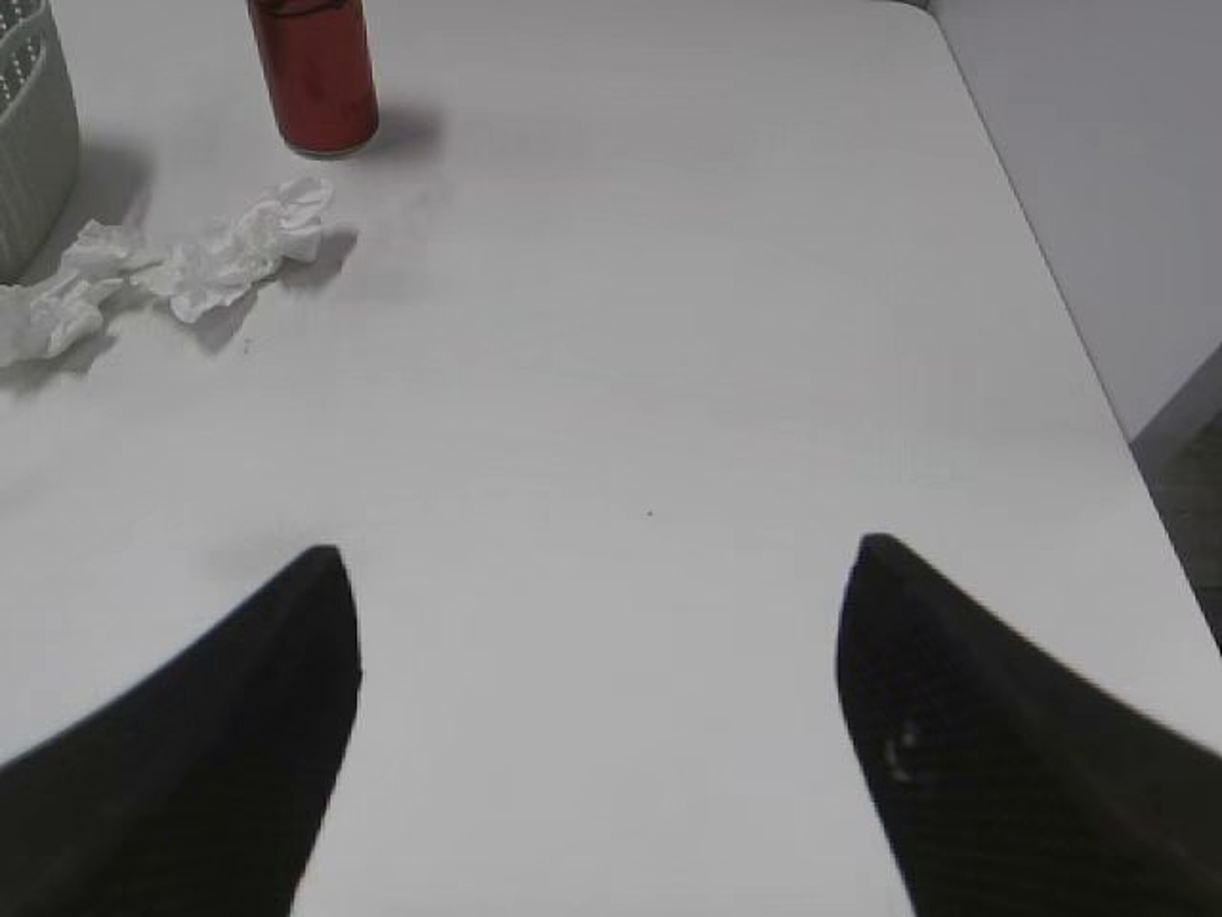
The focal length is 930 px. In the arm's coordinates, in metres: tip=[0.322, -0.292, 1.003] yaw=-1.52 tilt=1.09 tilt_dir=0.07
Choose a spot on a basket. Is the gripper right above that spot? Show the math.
Basket: at (41, 134)
Going straight down, the gripper lands: below the picture
Offset right in the picture ≈ -0.262 m
Offset up in the picture ≈ 0.332 m
Picture right, in the arm's axes = (cos(yaw), sin(yaw)) = (cos(-1.52), sin(-1.52)) = (0.051, -0.999)
Picture up, in the arm's axes = (-sin(yaw), cos(yaw)) = (0.999, 0.051)
Move = offset right × picture right + offset up × picture up = -0.262 × (0.051, -0.999) + 0.332 × (0.999, 0.051) = (0.318, 0.279) m
Target = tip + move = (0.322, -0.292) + (0.318, 0.279) = (0.640, -0.013) m
Length of the move = √(0.318² + 0.279²) = 0.423 m
Lined up (within 0.02 m)? 0.423 ≥ 0.02, so no
